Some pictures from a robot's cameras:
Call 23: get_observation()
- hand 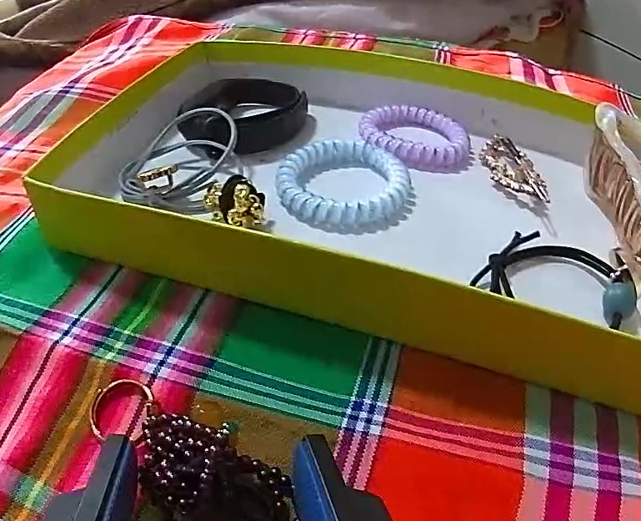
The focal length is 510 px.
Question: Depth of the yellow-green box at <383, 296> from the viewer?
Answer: around 0.14 m

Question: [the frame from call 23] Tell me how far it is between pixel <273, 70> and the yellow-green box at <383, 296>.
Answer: around 0.17 m

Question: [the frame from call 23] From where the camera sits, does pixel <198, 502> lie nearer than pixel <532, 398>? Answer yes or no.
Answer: yes

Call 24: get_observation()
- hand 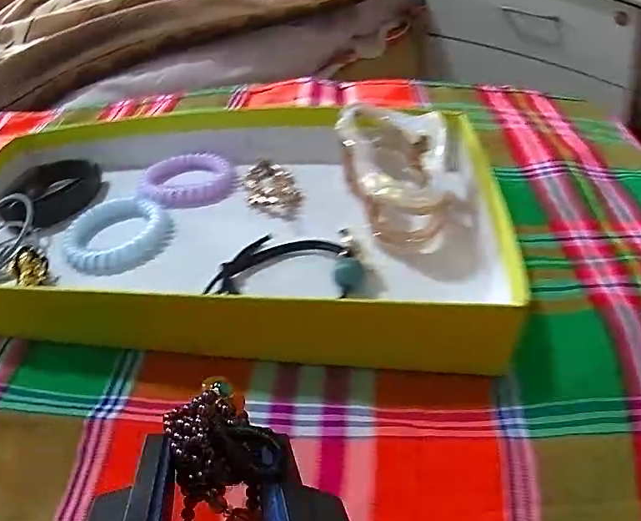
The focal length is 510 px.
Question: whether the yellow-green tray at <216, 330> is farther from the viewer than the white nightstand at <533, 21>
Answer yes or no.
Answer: no

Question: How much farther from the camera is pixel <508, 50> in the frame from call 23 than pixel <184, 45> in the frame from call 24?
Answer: 0.14 m

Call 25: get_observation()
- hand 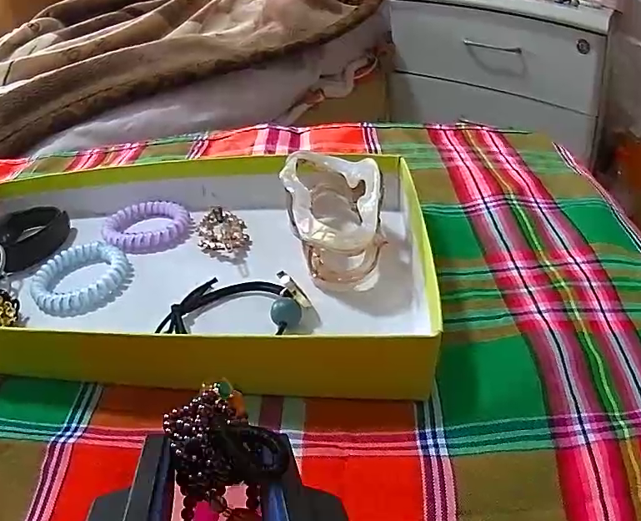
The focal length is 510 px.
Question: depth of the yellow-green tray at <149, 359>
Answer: around 0.18 m

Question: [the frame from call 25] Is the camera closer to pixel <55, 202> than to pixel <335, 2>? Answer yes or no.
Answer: yes

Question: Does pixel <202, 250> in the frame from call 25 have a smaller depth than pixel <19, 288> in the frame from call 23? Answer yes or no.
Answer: no

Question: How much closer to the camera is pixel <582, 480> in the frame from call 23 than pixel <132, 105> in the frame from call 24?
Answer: 0.26 m

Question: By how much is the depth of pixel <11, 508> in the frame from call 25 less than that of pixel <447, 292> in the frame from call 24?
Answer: 0.06 m

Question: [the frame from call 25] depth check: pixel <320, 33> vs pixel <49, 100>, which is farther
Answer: pixel <320, 33>

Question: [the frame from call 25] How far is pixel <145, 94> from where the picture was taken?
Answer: around 0.61 m

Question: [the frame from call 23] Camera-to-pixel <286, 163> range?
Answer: around 0.21 m

